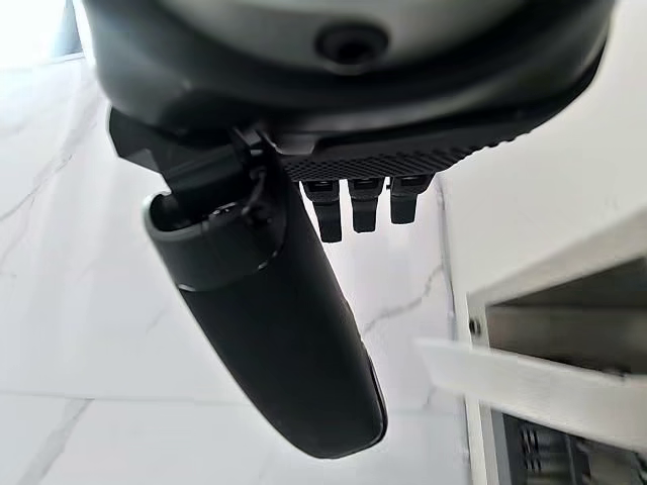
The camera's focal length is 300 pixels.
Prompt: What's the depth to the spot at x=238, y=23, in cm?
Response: 3.8

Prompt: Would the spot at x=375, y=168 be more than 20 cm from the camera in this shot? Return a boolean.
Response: false

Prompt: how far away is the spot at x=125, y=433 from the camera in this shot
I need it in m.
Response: 0.525

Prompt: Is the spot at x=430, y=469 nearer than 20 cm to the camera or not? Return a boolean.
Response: false

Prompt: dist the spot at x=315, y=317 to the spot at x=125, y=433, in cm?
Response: 64.7

